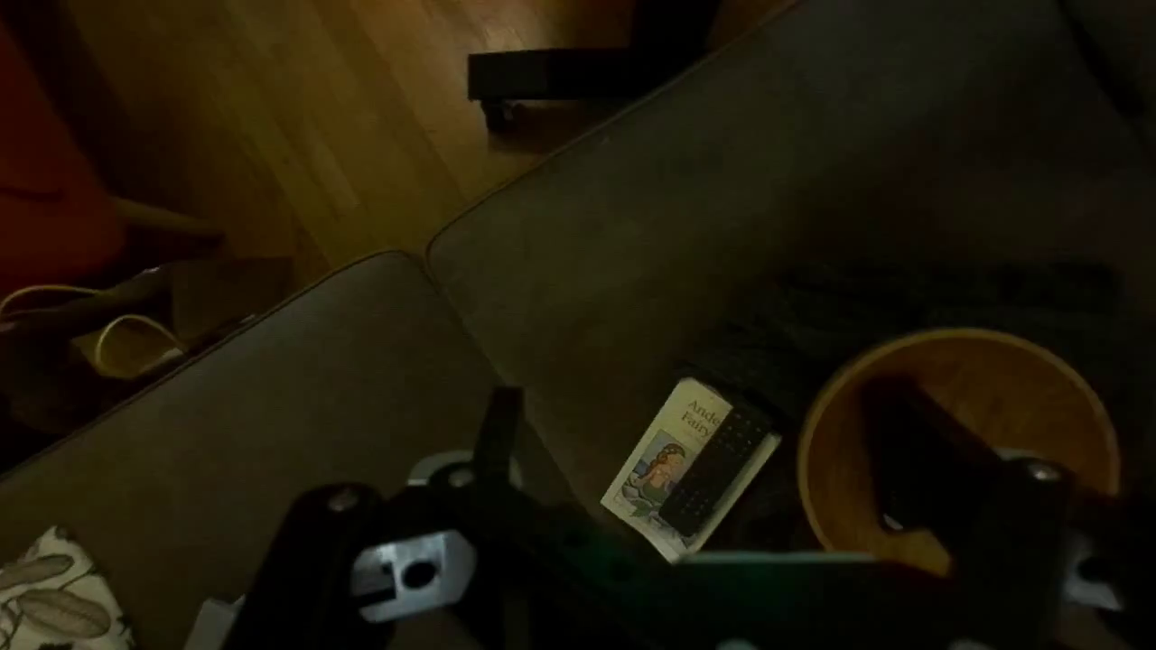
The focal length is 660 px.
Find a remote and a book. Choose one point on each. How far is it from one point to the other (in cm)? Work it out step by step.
Remote: pixel (719, 469), depth ≈ 72.4 cm
Book: pixel (695, 406), depth ≈ 73.9 cm
Offset across the image ≈ 7.1 cm
Depth offset = 73.9 - 72.4 = 1.5 cm
Total distance = sqrt(offset across the image^2 + depth offset^2) = sqrt(7.1^2 + 1.5^2) = 7.3 cm
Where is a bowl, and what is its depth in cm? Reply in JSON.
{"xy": [957, 336], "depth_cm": 62.3}
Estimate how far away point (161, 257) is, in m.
1.180
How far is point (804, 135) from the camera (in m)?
0.764
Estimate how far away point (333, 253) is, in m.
1.266
